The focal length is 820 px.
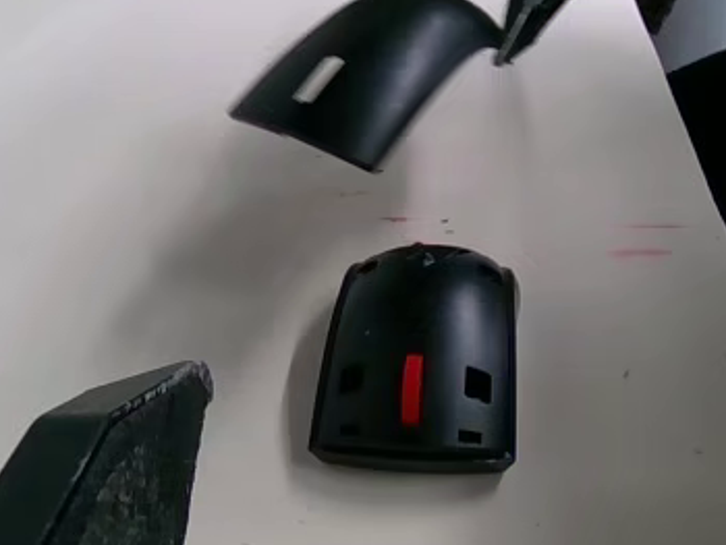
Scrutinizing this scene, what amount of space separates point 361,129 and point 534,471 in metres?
0.110

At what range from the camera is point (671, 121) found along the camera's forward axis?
0.395 metres

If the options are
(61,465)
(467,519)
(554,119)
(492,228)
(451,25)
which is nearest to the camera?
(61,465)

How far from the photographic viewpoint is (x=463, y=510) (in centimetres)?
21.4

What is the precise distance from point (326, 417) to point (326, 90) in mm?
98

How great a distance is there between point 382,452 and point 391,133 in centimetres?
9.6

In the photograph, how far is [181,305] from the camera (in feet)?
0.978

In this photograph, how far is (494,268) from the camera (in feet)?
0.874

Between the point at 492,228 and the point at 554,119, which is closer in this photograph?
the point at 492,228

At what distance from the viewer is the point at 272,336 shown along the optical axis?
0.281 meters

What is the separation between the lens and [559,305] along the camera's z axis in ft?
0.931

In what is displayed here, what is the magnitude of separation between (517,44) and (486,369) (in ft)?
0.472

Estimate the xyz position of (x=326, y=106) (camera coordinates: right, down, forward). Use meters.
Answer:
(-0.010, -0.049, 0.246)

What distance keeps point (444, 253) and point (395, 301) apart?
0.029 m

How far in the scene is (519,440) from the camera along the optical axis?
0.765ft

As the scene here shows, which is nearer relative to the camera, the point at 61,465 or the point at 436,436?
the point at 61,465

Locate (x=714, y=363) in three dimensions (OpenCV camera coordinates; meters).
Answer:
(0.112, 0.029, 0.252)

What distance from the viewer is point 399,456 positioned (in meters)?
0.213

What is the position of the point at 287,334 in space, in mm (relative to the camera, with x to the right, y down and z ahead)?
(-25, 22, 282)

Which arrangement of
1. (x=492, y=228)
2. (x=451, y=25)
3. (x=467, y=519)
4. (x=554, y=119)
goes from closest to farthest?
1. (x=467, y=519)
2. (x=451, y=25)
3. (x=492, y=228)
4. (x=554, y=119)

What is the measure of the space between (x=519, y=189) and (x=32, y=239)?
0.672 ft

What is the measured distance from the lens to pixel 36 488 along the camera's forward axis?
6.7 cm

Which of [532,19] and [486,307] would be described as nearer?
[486,307]
